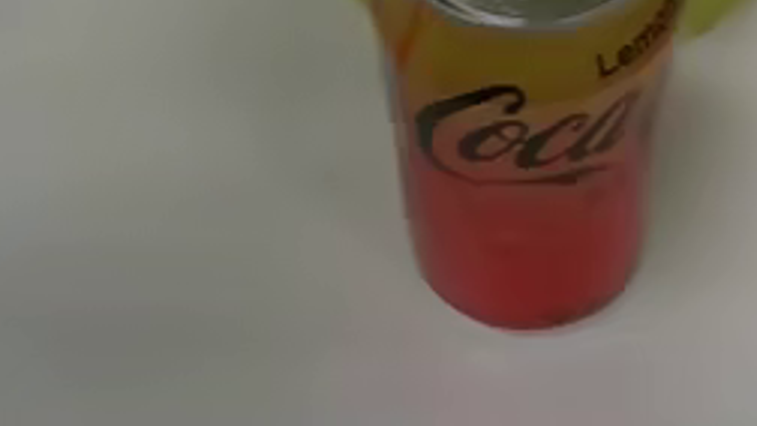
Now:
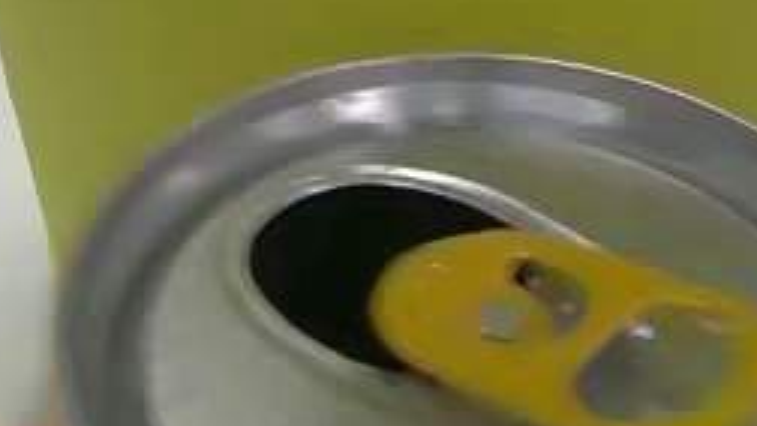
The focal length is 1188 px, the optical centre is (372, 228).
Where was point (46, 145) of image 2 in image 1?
out of view
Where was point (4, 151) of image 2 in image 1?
out of view
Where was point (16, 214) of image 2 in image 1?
out of view
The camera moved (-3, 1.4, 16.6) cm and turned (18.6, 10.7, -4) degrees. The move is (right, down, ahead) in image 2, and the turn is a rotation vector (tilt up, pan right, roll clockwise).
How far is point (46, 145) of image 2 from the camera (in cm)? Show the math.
Same point in image 1: out of view, so can't triangulate
Estimated depth ≈ 19.2 cm
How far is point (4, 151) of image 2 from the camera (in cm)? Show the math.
Same point in image 1: out of view, so can't triangulate
Estimated depth ≈ 28.1 cm
